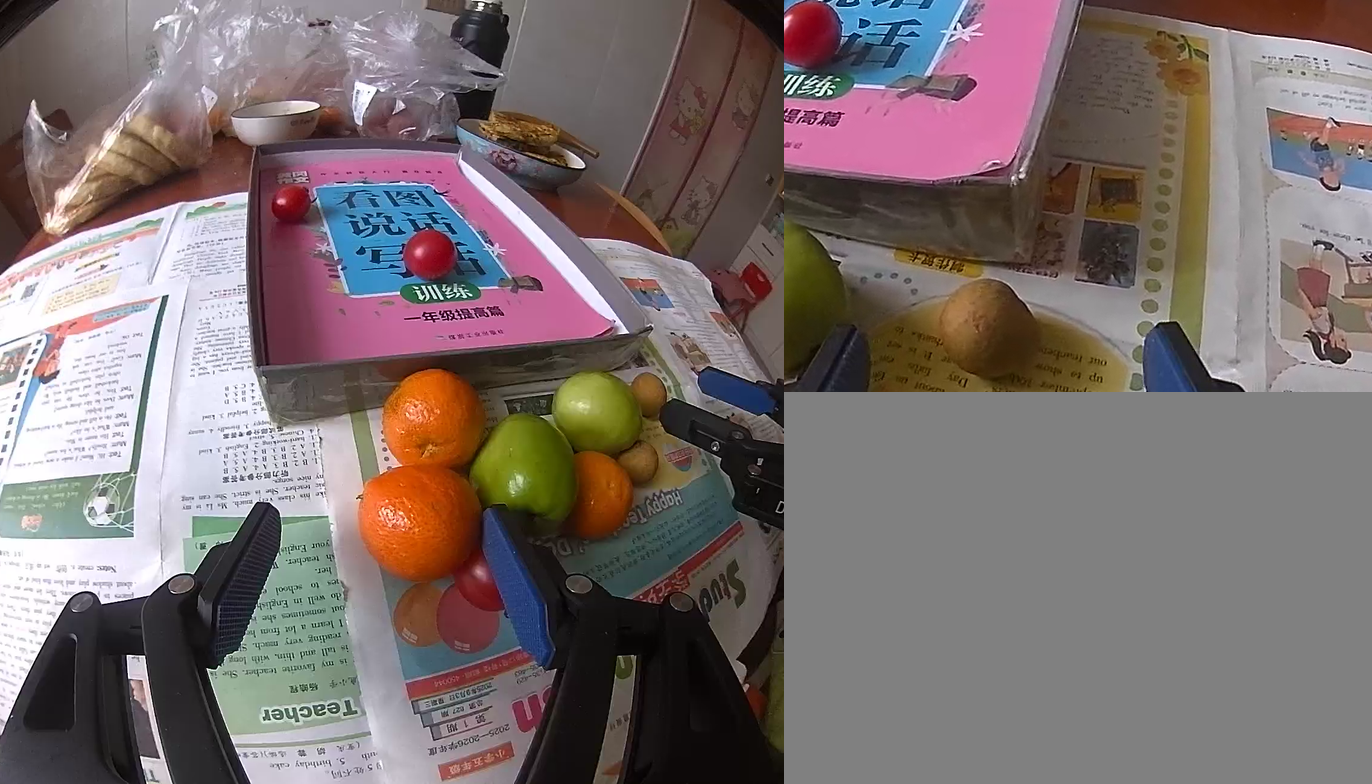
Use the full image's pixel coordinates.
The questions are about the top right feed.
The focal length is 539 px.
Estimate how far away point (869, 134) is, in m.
0.200
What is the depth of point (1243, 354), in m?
0.150
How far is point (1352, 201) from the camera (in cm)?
18.9
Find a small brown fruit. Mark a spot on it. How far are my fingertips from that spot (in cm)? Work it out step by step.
Where the fingertips would meet: pixel (1015, 341), depth ≈ 12.9 cm
Small brown fruit: pixel (988, 326), depth ≈ 13.6 cm
Forward = object depth - fingertip depth = 13.6 - 12.9 = 0.7 cm
Right of the fingertips ≈ -0.7 cm
Down from the fingertips ≈ -0.2 cm
Straight-line distance = sqrt(forward^2 + right^2 + down^2) = sqrt(0.7^2 + (-0.7)^2 + (-0.2)^2) = 1.0 cm
